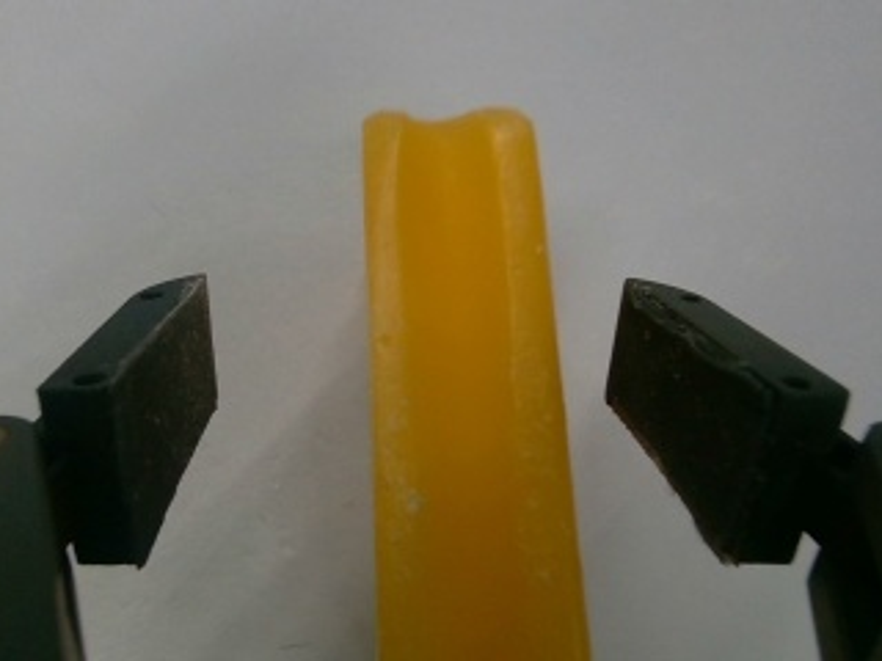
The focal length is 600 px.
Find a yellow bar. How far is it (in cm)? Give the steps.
Position in the image: (475, 497)
Edges: (374, 390), (559, 384)
Span in the image = sqrt((559 - 374)**2 + (390 - 384)**2) = 185 px
True span ~ 2.7 cm
Distance = focal length * true span / span in the image = 600 * 2.7 / 185 = 8.8 cm
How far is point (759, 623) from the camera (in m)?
0.140
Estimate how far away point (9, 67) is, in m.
0.182
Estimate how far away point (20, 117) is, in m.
0.178
